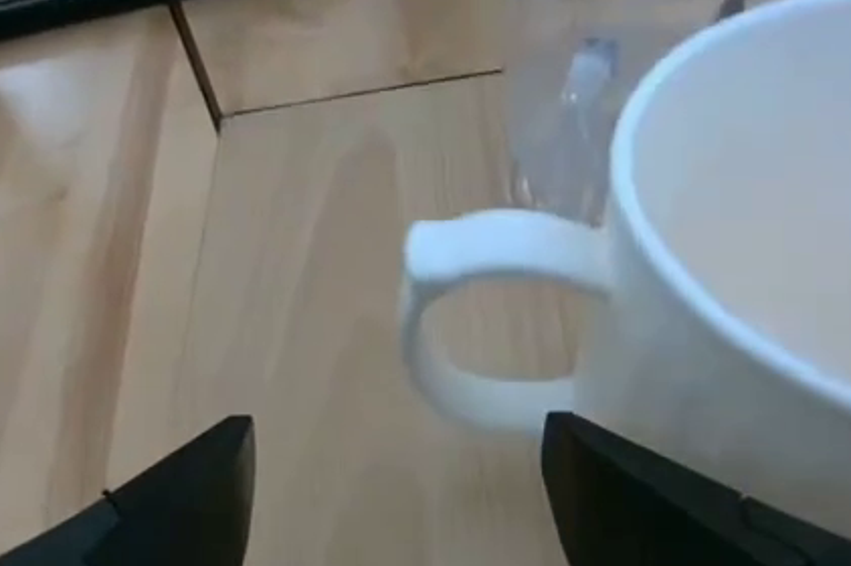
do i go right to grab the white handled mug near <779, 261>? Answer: yes
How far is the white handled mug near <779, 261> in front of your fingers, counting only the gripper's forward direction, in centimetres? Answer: About 1.9 cm.
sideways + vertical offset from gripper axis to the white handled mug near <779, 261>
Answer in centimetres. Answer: 7.1 cm to the right; 2.6 cm up.
